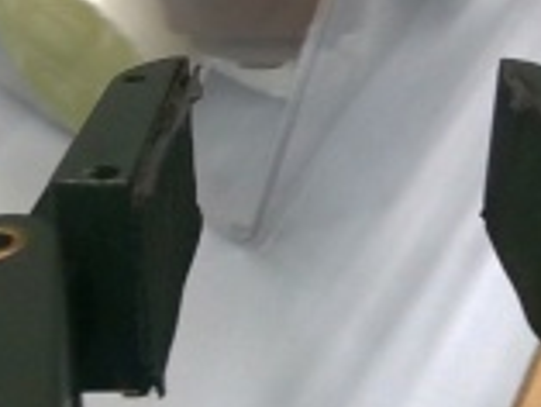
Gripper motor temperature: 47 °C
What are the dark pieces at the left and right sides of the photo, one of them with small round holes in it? They look like the fingers of the gripper.
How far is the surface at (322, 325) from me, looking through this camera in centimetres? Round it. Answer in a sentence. Relative to the camera, the surface at (322, 325) sits at a depth of 18 centimetres.
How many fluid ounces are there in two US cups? 16 fluid ounces
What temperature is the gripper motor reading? The gripper motor is reading 47 °C.
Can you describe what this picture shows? Two dark gripper fingers are held open over a creased white cloth, with a clear, thin-edged item between them and blurry yellow-green and brownish things at the top.
